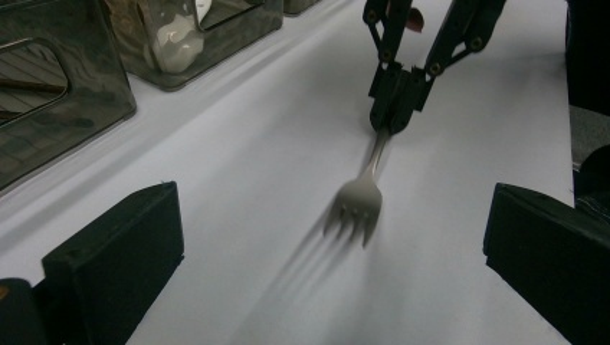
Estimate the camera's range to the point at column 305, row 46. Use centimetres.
28.3 cm
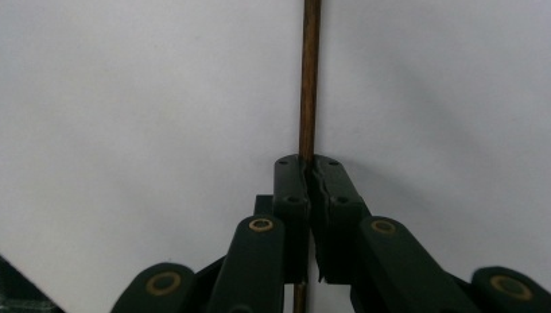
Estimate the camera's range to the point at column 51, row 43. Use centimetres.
11.0 cm
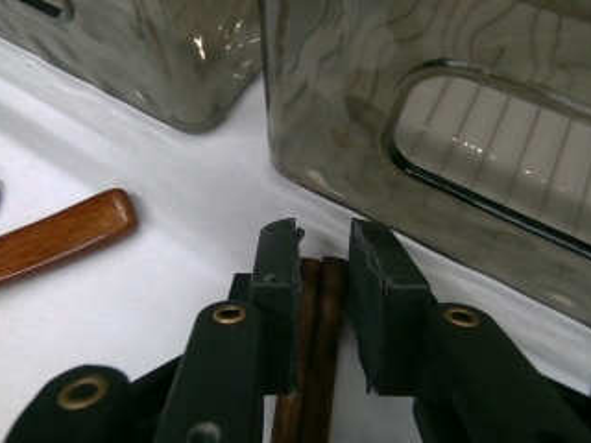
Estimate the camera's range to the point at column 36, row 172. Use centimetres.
12.2 cm
